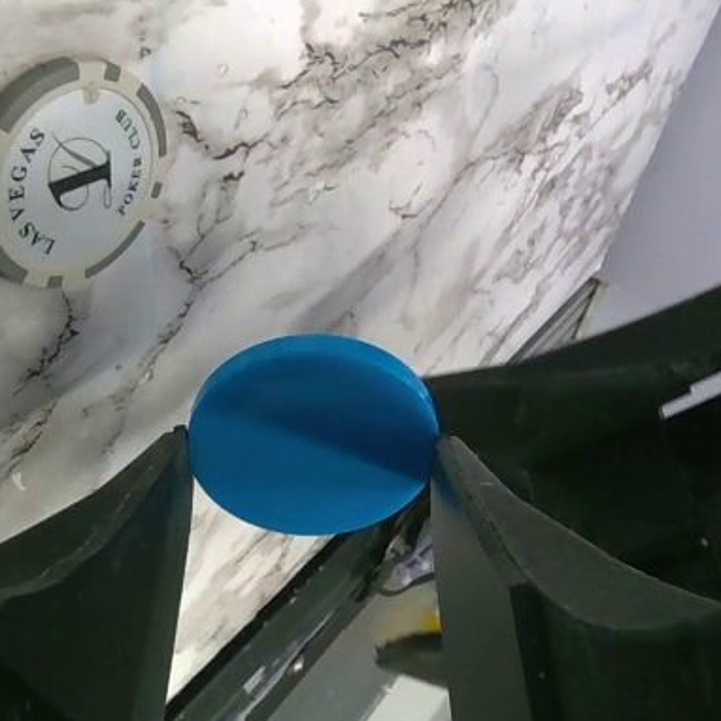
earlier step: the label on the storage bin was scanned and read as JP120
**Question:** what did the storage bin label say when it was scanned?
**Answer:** JP120

**Question:** Could a parallel gripper set to 12 centimeters close around the blue disc near 314,433?
**Answer:** yes

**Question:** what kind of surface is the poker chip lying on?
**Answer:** a white and grey marble-patterned surface

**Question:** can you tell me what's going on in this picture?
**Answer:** a dark gripper is holding a blue disc above a marble-patterned surface, with a grey and white las vegas poker club chip lying off to the left.

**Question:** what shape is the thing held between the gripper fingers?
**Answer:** it's a flat, round disc that looks oval from this angle.

